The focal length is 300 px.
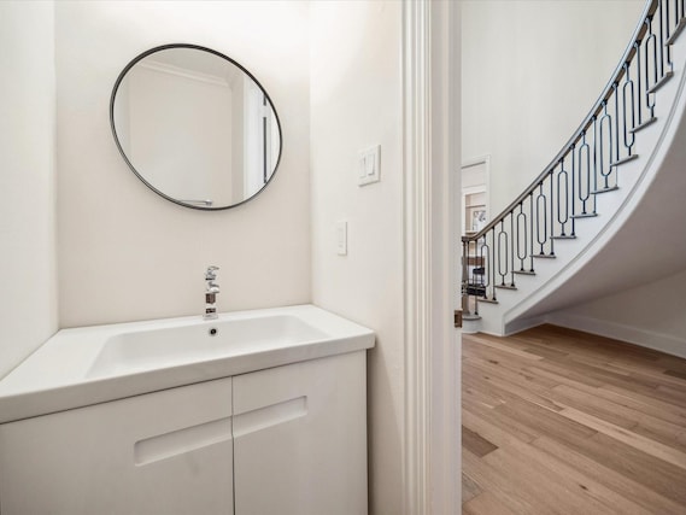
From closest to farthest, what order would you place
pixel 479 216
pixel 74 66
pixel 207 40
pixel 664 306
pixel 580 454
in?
pixel 74 66
pixel 207 40
pixel 580 454
pixel 664 306
pixel 479 216

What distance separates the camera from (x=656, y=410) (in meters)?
1.90

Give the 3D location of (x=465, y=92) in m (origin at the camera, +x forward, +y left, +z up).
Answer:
(5.06, -2.00, 2.71)

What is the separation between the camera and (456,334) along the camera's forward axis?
33.5 inches

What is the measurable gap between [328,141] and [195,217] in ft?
2.12

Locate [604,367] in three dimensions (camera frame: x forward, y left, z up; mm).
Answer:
(2602, -2148, -907)

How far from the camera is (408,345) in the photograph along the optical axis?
0.86m

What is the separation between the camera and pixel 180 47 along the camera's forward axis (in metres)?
1.18

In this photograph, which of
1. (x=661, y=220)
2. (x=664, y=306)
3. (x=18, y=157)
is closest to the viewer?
(x=18, y=157)

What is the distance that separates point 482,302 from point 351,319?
3048 mm

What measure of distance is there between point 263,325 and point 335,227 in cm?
50

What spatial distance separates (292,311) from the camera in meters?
1.31

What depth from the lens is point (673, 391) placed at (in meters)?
2.16

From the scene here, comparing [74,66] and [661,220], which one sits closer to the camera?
[74,66]

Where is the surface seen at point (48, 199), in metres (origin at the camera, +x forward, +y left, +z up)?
(0.92, 0.95, 0.19)

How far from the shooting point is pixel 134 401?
2.21 ft

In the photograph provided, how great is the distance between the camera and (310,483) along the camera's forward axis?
882mm

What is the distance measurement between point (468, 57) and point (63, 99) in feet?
18.9

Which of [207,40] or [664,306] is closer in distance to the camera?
[207,40]

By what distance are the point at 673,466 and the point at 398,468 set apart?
1431 mm

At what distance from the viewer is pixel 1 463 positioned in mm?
563

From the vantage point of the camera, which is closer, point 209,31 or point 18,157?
point 18,157

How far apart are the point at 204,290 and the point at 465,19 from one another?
6.19 m
